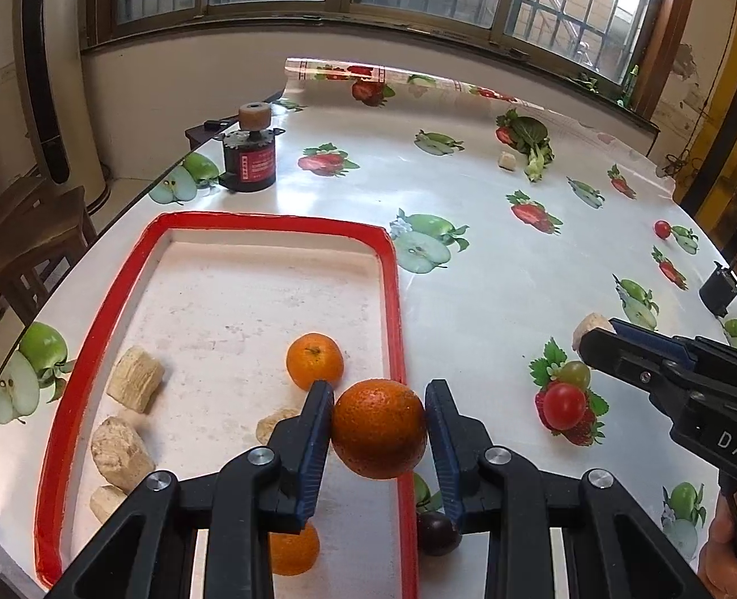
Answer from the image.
Q1. Point to the dark plum, then give the depth in centimeters.
A1. (439, 533), 14.5 cm

Q2. Locate the cork lid and estimate the distance from the camera (centimeters).
A2. (255, 117), 29.5 cm

Q3. Find a small beige cube and give the pixel.
A3. (506, 161)

Q4. Give a pixel on a red-rimmed tray, and its distance along the optical axis in centimeters.
A4. (390, 291), 24.9 cm

